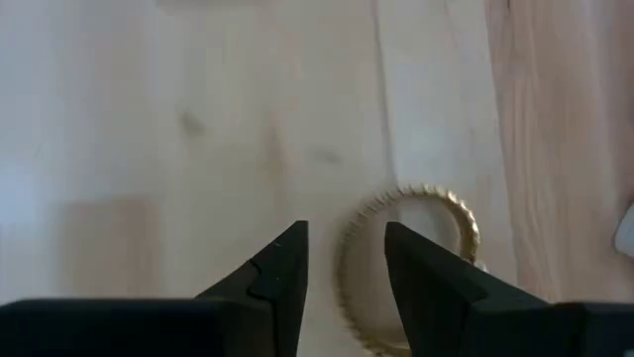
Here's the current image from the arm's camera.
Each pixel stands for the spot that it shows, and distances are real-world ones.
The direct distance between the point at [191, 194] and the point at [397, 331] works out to 3.8 in.
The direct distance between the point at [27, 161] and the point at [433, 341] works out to 6.2 in.
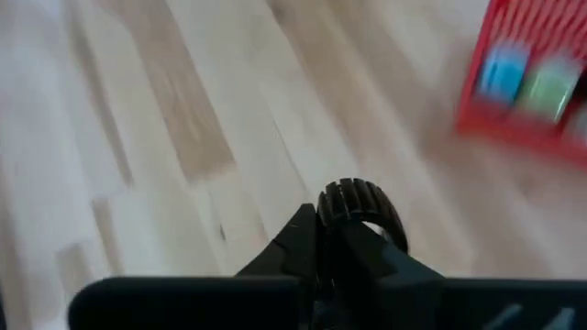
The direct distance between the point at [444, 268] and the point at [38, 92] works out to 15.1 in.
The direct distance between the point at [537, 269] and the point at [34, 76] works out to 17.8 in.
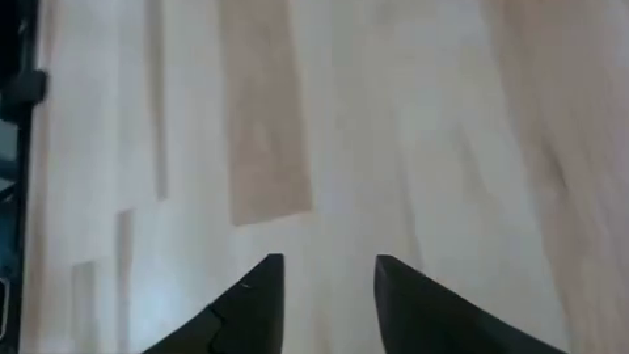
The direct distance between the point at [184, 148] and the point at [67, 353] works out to 5.8 in.
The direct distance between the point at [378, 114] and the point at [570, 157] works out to 2.9 in.
